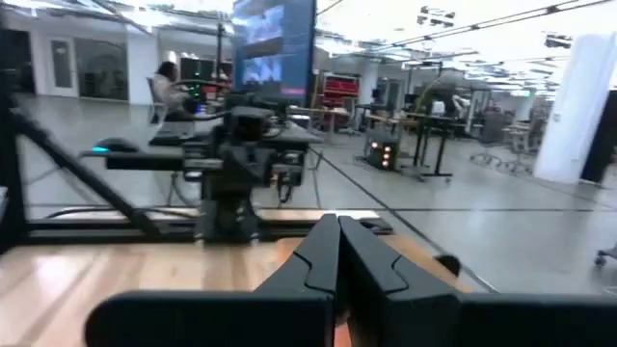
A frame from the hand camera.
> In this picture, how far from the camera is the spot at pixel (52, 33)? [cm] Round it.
Approximately 480 cm.
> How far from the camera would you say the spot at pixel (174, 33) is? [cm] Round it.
Around 497 cm.
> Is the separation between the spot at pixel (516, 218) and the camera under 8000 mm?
yep
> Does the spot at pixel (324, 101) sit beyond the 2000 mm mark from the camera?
yep
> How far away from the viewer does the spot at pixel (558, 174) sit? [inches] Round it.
That's 195 in.
